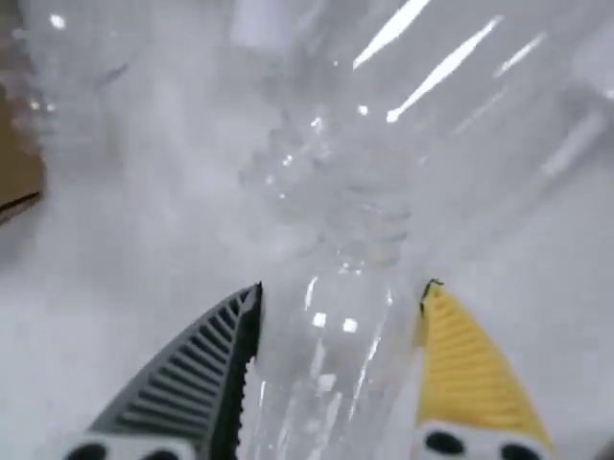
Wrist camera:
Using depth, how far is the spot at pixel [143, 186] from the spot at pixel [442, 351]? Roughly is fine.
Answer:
10cm
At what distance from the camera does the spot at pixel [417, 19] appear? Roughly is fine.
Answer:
11cm
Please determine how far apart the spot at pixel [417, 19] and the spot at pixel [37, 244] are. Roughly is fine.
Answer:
14cm
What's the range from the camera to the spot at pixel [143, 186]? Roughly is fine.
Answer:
14cm
